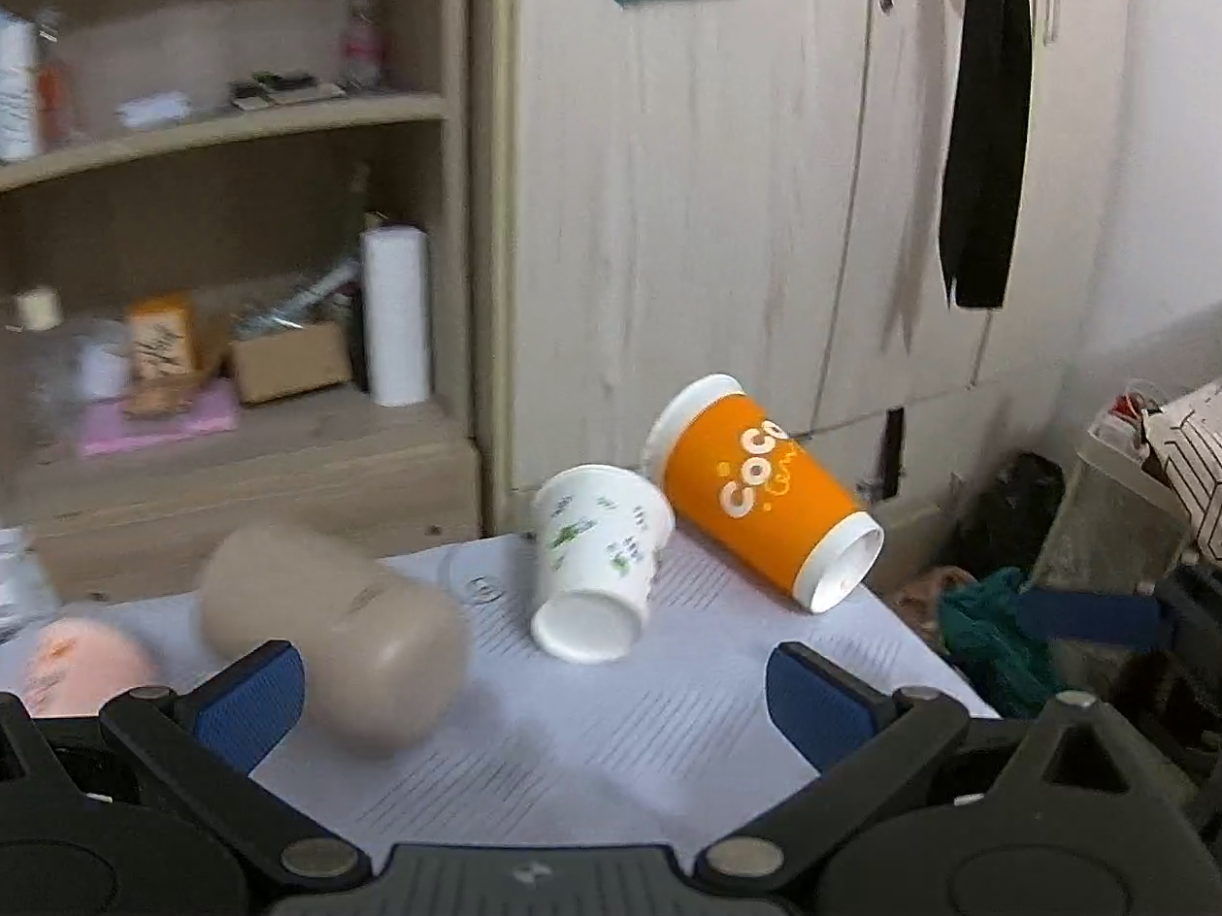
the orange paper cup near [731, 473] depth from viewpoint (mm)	381
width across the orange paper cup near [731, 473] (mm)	69
